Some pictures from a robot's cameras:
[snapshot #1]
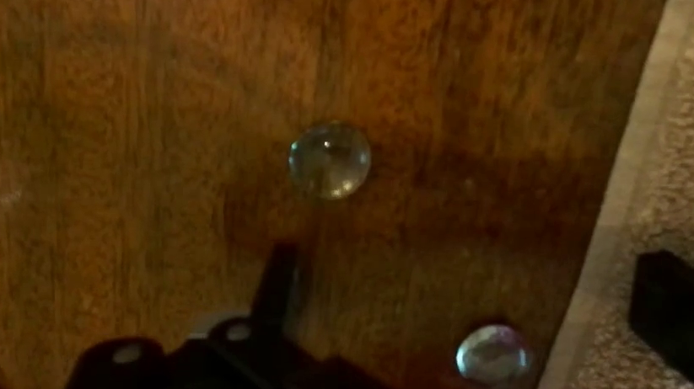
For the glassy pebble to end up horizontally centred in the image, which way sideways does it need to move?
left

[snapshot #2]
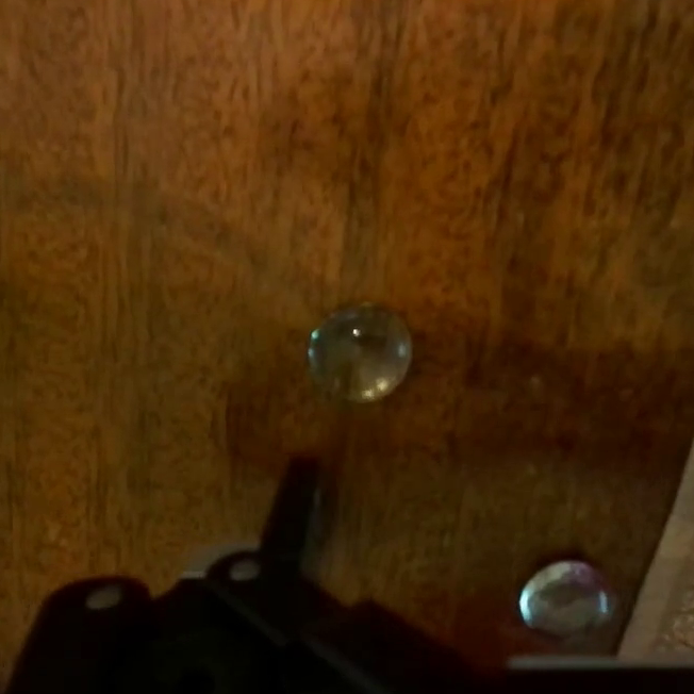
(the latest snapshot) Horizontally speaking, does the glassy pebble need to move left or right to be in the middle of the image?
left

